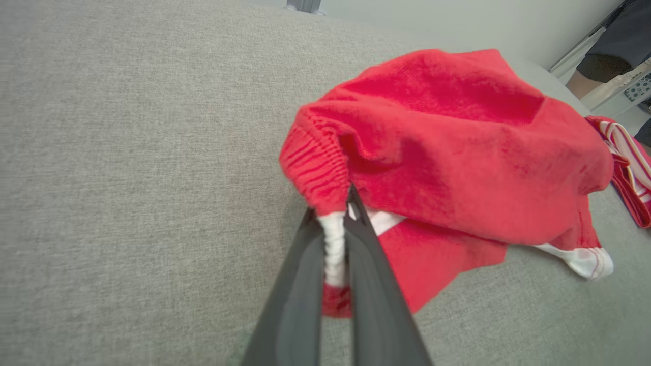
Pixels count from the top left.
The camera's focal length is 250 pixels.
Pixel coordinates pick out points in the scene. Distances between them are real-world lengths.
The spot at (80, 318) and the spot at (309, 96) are 0.19 m apart.
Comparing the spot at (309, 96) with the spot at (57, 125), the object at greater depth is the spot at (309, 96).
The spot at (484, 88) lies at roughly 0.15 m from the camera.
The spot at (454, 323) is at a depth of 0.15 m.
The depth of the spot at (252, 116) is 0.18 m.
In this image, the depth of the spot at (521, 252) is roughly 0.19 m.
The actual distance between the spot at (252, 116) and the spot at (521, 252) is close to 0.23 m.
